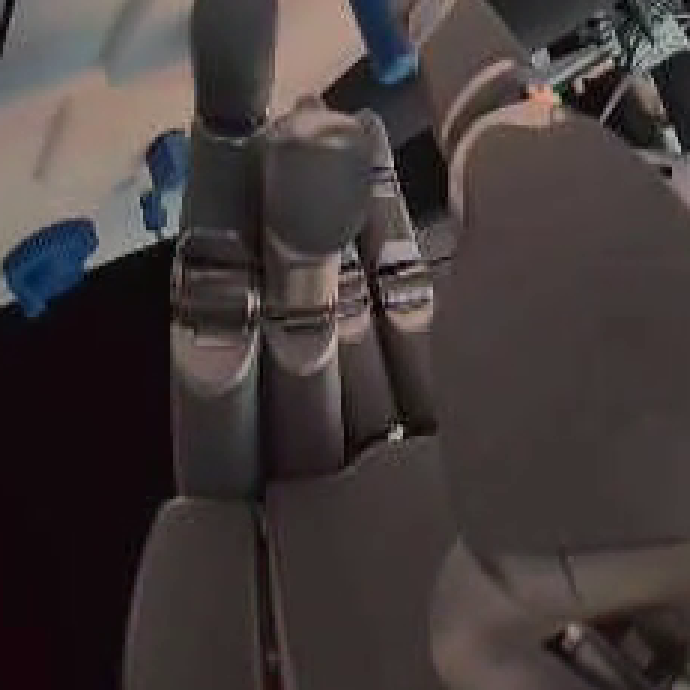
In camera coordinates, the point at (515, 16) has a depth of 11.6 in.
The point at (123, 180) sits 8.4 in from the camera.
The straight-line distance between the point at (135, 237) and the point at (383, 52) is 10.7 in.
